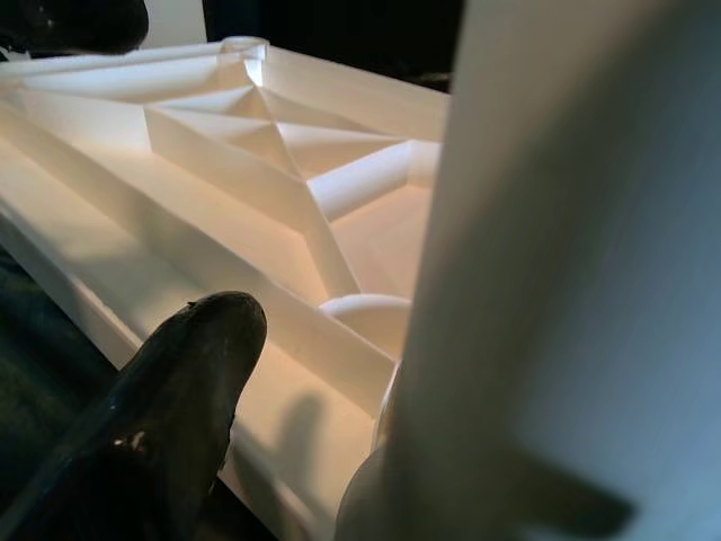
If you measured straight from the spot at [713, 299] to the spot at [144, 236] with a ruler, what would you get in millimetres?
205
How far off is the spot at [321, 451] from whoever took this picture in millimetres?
128
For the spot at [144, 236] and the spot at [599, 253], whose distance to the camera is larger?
spot at [144, 236]
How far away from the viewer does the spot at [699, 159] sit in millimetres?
75
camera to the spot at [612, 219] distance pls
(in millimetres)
83
